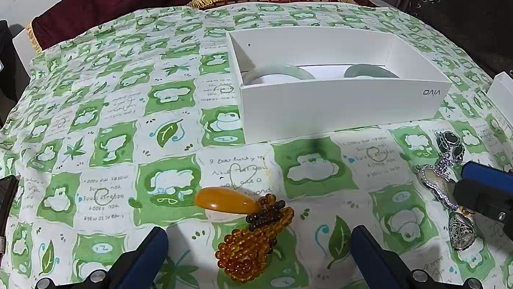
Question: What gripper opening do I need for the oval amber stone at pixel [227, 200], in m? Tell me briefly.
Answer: About 0.013 m, judging by the image.

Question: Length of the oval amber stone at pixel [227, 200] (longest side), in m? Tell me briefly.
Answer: About 0.034 m.

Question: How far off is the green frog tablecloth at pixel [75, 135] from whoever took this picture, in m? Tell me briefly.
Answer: Depth: 0.157 m.

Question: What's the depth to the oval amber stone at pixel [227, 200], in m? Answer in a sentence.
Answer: I'd say 0.111 m.

